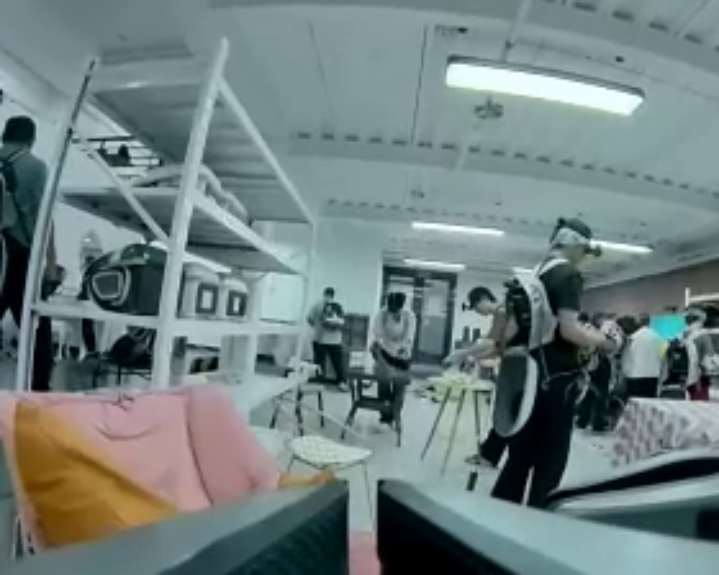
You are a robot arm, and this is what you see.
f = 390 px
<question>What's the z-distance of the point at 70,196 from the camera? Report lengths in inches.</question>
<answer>48.4 inches.</answer>
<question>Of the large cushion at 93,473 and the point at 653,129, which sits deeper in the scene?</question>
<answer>The point at 653,129.</answer>
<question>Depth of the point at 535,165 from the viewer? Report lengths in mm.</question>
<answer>3629 millimeters.</answer>
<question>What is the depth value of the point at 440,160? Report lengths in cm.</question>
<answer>365.9 centimeters.</answer>
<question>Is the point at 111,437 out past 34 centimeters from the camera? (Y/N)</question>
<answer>Y.</answer>
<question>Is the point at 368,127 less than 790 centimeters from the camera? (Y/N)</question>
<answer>Y.</answer>
